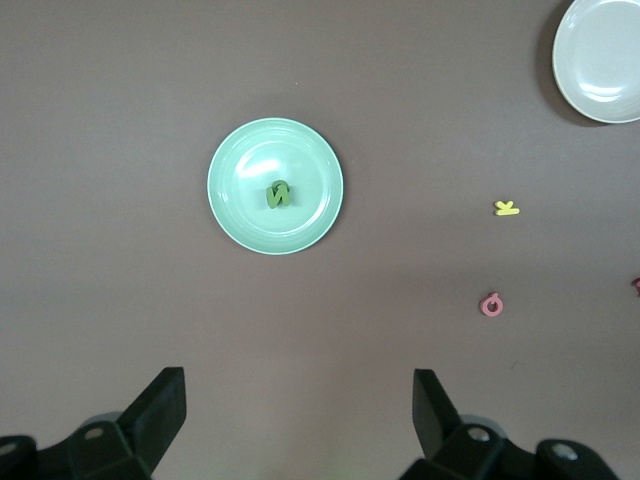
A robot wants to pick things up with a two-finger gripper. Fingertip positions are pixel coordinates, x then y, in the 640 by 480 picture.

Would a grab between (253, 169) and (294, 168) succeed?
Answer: No

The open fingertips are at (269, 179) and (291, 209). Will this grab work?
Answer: Yes

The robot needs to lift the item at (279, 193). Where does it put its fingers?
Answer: [[262, 196], [295, 190]]

